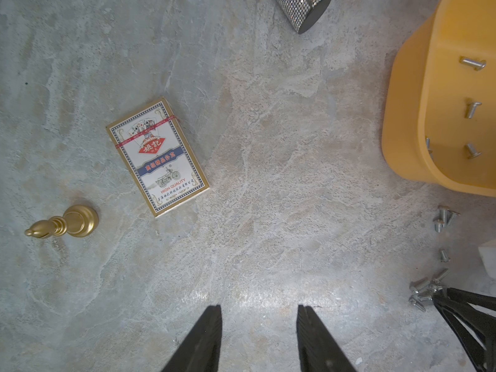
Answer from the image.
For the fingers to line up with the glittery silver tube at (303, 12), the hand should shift 3.5 centimeters right.
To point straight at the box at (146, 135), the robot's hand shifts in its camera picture up.
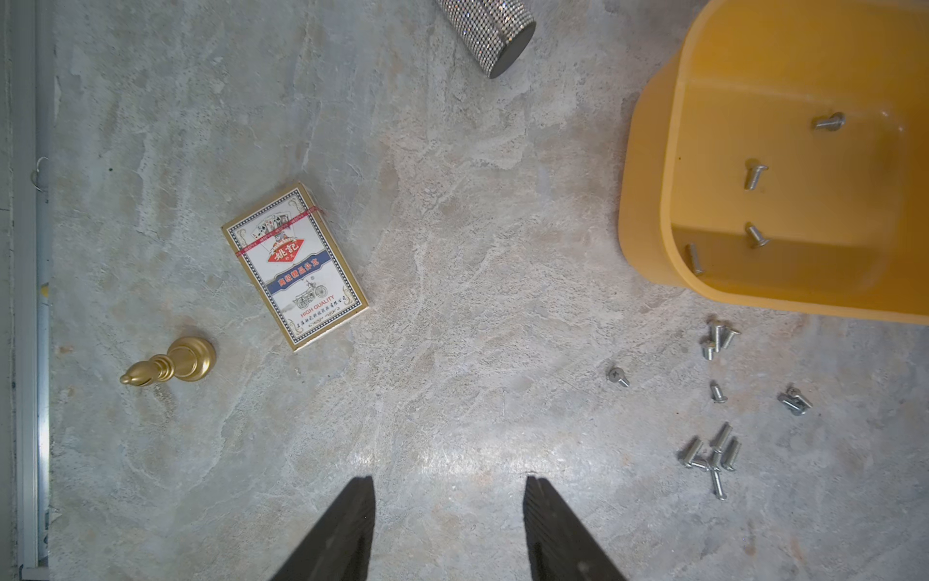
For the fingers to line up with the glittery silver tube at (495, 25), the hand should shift 2.4 centimeters right.
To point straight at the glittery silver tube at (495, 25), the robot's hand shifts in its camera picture up.
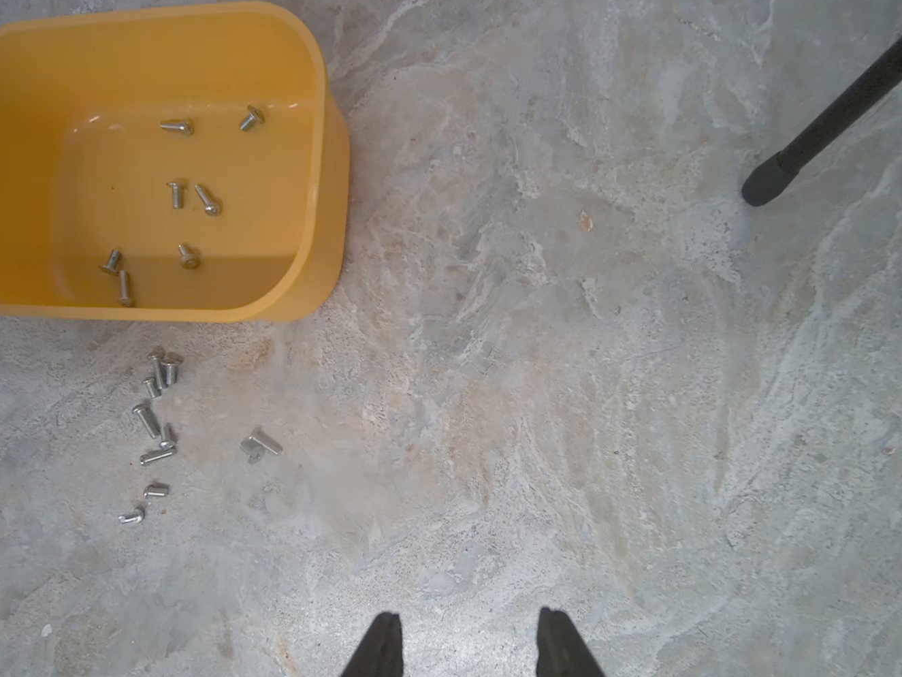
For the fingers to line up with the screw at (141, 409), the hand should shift 22.6 centimeters left.
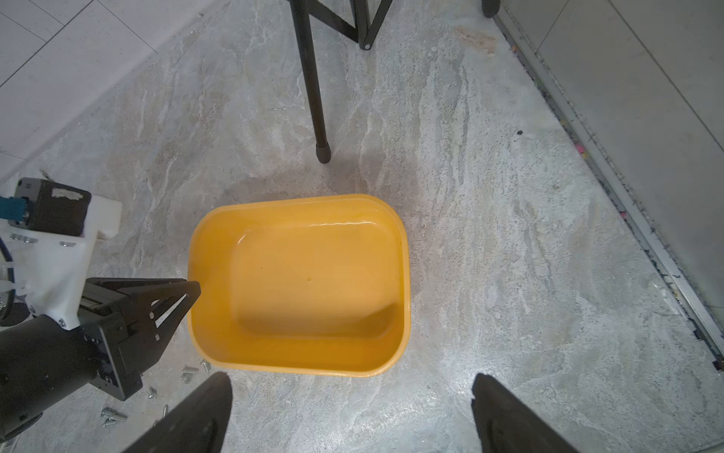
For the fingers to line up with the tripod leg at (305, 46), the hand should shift 4.1 centimeters left.
